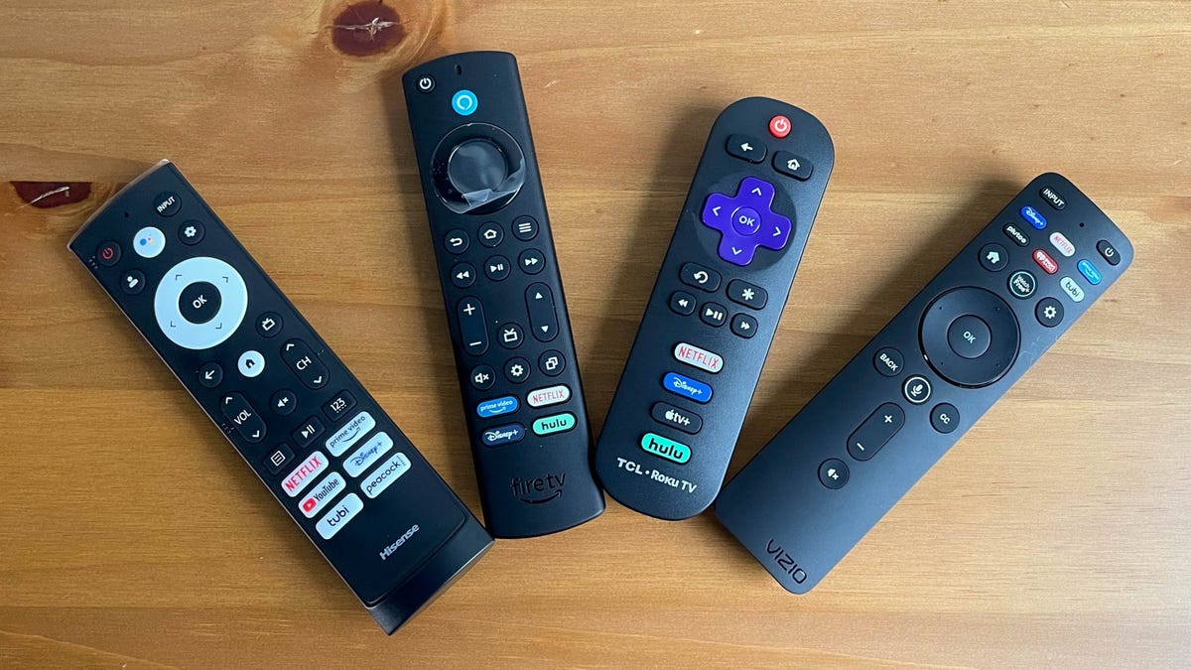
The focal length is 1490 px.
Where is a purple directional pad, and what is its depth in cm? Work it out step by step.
Position in the image: (746, 220)
Edge pixels: (710, 195), (784, 247)
Span in pixels = sqrt((784 - 710)^2 + (247 - 195)^2) = 90 px
True span ≈ 2.9 cm
Distance = focal length * true span / span in pixels = 1490 * 2.9 / 90 = 48.0 cm
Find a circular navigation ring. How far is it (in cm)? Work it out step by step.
Position in the image: (970, 336)
Edge pixels: (930, 303), (1006, 369)
Span in pixels = sqrt((1006 - 930)^2 + (369 - 303)^2) = 101 px
True span ≈ 3.2 cm
Distance = focal length * true span / span in pixels = 1490 * 3.2 / 101 = 47.2 cm
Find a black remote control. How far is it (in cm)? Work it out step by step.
Position in the image: (502, 295)
Edge pixels: (457, 55), (549, 531)
Span in pixels = sqrt((549 - 457)^2 + (531 - 55)^2) = 485 px
True span ≈ 15.4 cm
Distance = focal length * true span / span in pixels = 1490 * 15.4 / 485 = 47.3 cm
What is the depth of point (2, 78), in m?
0.50
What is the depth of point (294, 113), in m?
0.50
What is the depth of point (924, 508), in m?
0.48
